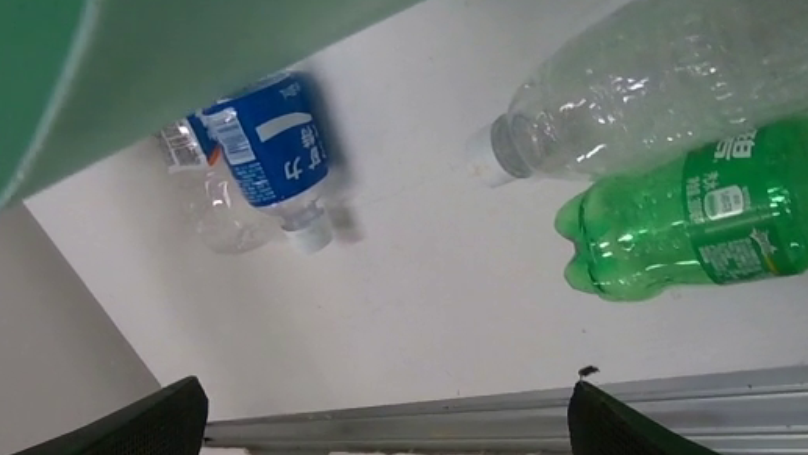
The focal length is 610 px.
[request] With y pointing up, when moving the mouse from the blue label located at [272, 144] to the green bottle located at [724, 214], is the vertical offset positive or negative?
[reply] negative
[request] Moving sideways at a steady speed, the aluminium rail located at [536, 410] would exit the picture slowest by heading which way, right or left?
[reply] left
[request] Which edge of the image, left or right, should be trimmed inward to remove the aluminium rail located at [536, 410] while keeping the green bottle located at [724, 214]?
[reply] left
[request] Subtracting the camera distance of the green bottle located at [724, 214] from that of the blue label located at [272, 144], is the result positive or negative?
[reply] positive
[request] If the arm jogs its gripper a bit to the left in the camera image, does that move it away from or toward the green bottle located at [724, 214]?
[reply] away from
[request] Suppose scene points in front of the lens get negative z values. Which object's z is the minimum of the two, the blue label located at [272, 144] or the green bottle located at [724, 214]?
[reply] the blue label
